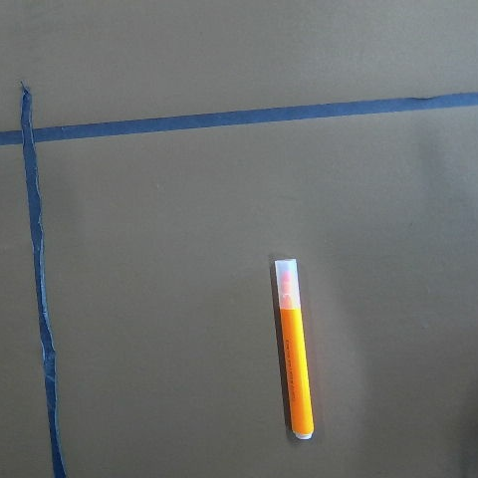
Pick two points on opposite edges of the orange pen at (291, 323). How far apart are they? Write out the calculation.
True size ≈ 13.4 cm
Edges: (285, 260), (303, 439)
Size in pixels = √((303 − 285)² + (439 − 260)²) = 180 px
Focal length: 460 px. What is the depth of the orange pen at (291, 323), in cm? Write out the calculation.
Distance from the camera = focal length × true size ÷ size in pixels = 460 × 13.4 ÷ 180 = 34.2 cm
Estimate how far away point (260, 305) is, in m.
0.351
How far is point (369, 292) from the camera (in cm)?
35.4
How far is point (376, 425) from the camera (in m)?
0.354
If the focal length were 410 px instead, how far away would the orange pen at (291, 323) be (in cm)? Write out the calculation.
Distance from the camera = focal length × true size ÷ size in pixels = 410 × 13.4 ÷ 180 = 30.5 cm
